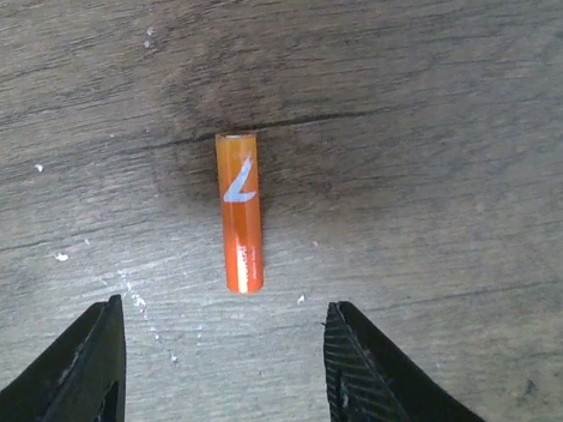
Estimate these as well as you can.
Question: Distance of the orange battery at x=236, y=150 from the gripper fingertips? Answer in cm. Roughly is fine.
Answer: About 4 centimeters

